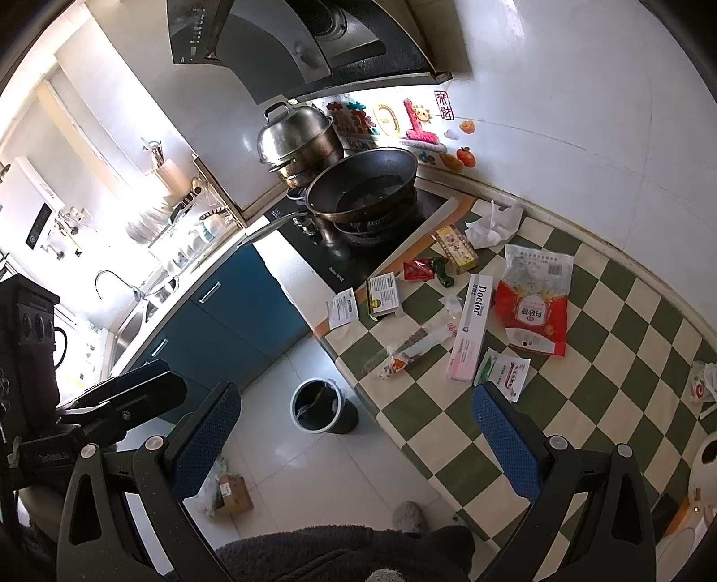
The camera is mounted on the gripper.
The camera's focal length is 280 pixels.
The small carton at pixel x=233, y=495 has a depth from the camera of 43 inches.
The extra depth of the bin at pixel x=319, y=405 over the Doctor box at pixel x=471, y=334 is 30 inches.
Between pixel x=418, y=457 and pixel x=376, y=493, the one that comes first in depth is pixel x=418, y=457.
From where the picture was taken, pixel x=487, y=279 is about 20 inches away.
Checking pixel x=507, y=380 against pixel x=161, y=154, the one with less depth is pixel x=507, y=380.
